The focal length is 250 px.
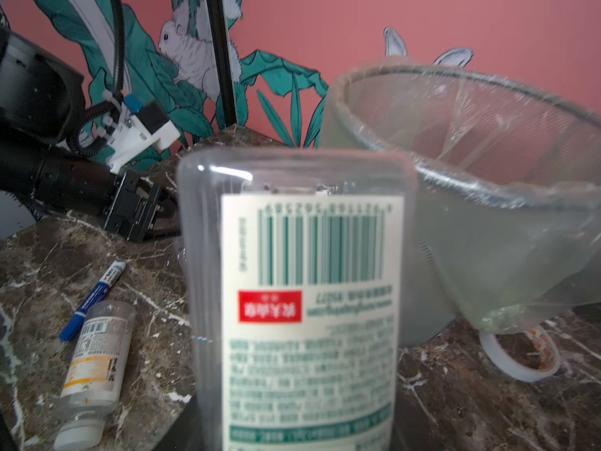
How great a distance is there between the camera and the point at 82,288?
0.406 meters

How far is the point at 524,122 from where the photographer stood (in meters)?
0.312

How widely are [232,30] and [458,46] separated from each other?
56.4 cm

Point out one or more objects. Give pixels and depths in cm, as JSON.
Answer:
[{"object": "white-labelled bottle", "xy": [304, 292], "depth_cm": 4.9}]

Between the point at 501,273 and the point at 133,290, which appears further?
the point at 133,290

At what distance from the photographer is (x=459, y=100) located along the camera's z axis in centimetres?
34.6

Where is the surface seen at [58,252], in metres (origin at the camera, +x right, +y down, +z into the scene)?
(-0.444, 0.047, 0.450)

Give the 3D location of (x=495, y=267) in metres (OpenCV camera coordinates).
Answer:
(0.146, 0.030, 0.192)

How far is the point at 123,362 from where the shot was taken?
30.8cm

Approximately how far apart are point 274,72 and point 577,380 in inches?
32.44

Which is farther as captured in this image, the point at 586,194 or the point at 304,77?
the point at 304,77

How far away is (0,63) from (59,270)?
1.174ft

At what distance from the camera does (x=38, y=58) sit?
0.201 m

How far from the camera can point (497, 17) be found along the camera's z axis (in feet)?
1.385

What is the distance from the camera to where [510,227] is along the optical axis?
17.0 cm

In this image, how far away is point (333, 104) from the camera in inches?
9.63

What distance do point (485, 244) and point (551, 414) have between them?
0.328m

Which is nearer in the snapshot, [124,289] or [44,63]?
[44,63]
